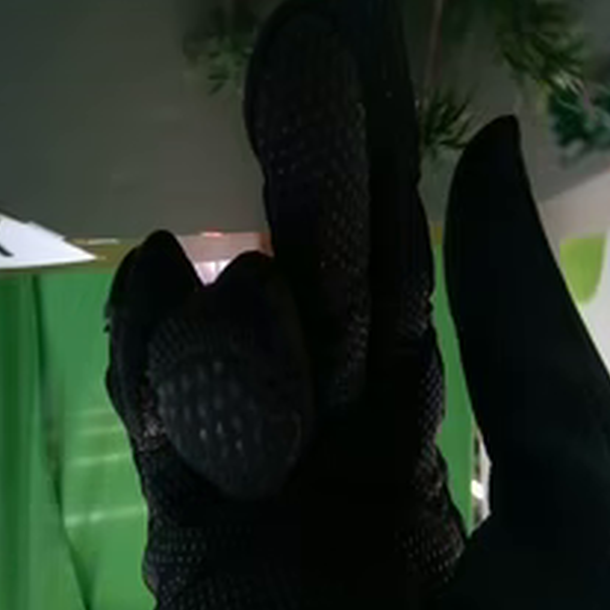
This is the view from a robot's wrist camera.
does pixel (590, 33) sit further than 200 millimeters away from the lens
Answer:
No
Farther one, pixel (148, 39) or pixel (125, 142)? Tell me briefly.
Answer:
pixel (125, 142)
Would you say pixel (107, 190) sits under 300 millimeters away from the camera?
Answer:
Yes
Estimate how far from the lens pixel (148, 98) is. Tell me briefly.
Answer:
Looks like 124 millimeters.
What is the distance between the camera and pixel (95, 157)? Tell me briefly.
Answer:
About 160 millimeters from the camera.
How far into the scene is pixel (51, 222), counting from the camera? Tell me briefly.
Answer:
Estimated at 224 millimeters.
